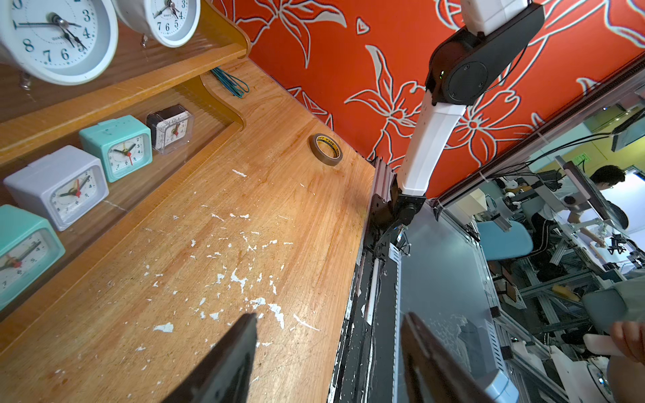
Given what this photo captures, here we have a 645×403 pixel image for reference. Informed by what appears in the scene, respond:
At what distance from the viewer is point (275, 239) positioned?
404 mm

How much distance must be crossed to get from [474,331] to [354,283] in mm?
394

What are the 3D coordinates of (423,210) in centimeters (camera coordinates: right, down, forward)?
(34.8, 5.0, 81.0)

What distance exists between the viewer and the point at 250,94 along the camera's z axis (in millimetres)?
596

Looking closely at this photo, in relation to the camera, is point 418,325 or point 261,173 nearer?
point 418,325

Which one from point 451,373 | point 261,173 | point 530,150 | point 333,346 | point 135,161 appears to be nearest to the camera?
point 451,373

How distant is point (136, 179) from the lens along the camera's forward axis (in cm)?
32.2

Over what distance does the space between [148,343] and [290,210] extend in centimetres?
27.4

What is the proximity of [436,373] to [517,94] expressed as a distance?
813mm

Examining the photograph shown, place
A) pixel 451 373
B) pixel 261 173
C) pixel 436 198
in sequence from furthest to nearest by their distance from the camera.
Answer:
pixel 436 198, pixel 261 173, pixel 451 373

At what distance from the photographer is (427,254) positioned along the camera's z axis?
0.666m

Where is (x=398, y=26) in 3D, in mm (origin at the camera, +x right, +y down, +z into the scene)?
(203, -441, 629)

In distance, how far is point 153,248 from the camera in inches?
11.52

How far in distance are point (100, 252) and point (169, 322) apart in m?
0.104

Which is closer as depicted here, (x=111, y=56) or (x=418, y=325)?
(x=418, y=325)

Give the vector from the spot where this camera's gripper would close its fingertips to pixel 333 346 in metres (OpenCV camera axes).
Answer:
(0.012, 0.174, 0.262)

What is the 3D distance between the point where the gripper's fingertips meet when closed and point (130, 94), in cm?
25.8

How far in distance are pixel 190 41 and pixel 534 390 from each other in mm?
1066

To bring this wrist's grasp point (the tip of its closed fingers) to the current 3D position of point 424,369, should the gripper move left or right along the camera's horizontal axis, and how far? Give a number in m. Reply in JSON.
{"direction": "right", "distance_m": 0.035}

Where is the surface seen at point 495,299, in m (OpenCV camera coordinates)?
(0.561, 0.324, 0.750)

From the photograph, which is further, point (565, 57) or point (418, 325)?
point (565, 57)

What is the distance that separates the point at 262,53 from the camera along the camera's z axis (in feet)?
2.473

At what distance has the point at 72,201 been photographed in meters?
0.235

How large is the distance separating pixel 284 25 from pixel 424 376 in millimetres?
842

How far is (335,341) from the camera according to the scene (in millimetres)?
364

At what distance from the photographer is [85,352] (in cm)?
21.7

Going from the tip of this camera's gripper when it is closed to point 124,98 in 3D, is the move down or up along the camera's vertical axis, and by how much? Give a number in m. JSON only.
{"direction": "up", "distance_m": 0.133}
